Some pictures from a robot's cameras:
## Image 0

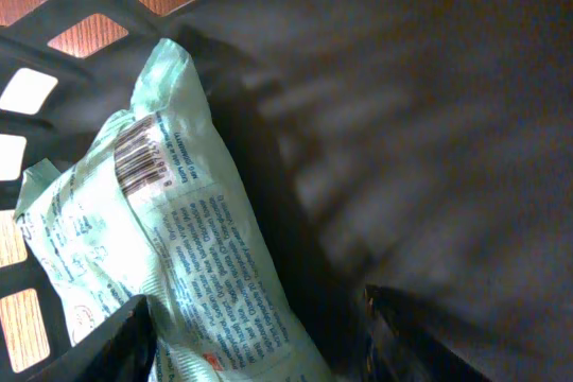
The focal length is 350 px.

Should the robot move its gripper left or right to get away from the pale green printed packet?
right
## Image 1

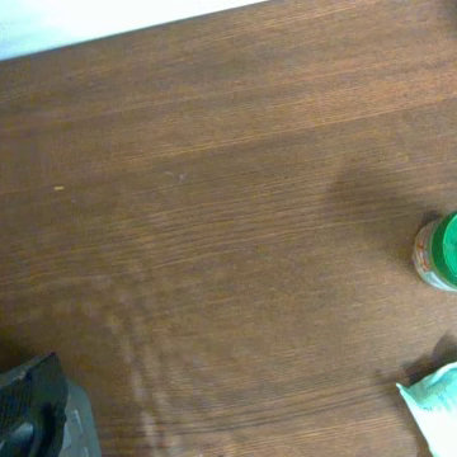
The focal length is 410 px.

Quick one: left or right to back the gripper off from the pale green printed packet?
left
